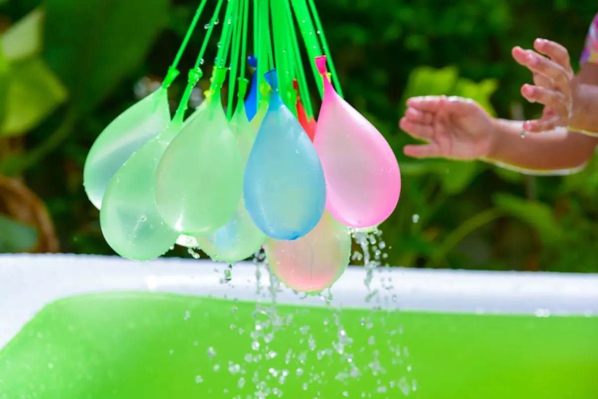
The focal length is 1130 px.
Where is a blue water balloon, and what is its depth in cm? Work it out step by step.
Pixel: (284, 174)
Opposite edges: (274, 70), (289, 239)
Apparent size = sqrt((289 - 274)^2 + (239 - 70)^2) = 170 px
Physical size: about 9.7 cm
Depth = focal length * physical size / apparent size = 1130 * 9.7 / 170 = 64.5 cm
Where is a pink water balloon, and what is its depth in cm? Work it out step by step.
Pixel: (354, 162)
Opposite edges: (318, 57), (375, 224)
Apparent size = sqrt((375 - 318)^2 + (224 - 57)^2) = 176 px
Physical size: about 10.6 cm
Depth = focal length * physical size / apparent size = 1130 * 10.6 / 176 = 68.1 cm
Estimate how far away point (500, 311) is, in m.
0.996
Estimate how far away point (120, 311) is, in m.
0.959
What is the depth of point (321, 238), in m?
0.710
